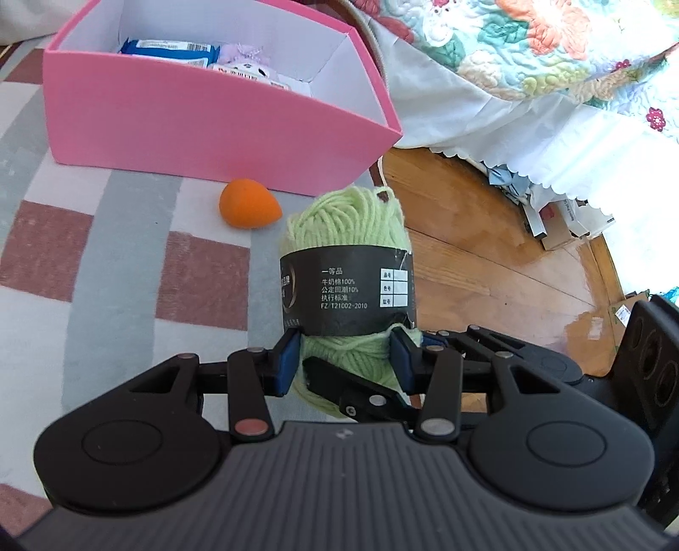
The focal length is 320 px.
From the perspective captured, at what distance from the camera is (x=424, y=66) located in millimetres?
358

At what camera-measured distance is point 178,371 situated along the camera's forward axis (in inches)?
3.16

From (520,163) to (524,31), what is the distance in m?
0.32

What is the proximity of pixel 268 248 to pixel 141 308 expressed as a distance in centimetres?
11.7

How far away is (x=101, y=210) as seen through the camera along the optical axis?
185 mm

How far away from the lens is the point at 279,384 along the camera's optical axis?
0.10m

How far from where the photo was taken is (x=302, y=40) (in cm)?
32.0

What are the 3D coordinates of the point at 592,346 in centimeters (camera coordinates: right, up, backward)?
(89.1, -30.5, -83.4)

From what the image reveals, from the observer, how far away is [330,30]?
31.2 centimetres

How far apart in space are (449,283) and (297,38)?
0.37 m

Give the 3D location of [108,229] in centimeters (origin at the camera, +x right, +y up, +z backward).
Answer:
(-17.0, 2.3, -18.4)

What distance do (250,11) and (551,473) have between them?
1.373 ft

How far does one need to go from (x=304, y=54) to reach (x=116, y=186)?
282 mm

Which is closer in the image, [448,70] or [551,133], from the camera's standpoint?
[448,70]

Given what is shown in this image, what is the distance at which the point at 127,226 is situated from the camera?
19.5 cm

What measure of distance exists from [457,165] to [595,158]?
291 mm

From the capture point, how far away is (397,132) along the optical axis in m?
0.24

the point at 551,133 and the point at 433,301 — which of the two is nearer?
the point at 433,301

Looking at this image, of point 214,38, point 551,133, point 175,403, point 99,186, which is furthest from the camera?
point 551,133

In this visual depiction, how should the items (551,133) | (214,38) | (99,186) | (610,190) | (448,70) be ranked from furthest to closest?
(551,133)
(610,190)
(448,70)
(214,38)
(99,186)

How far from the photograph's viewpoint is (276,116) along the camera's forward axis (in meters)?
0.20

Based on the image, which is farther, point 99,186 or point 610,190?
point 610,190

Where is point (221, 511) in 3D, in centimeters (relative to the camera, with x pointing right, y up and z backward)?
(-2.0, -4.1, -3.7)
